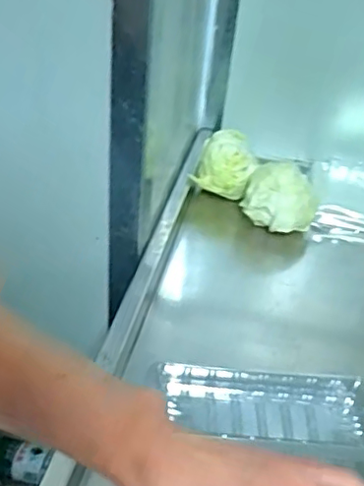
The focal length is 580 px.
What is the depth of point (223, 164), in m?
0.886
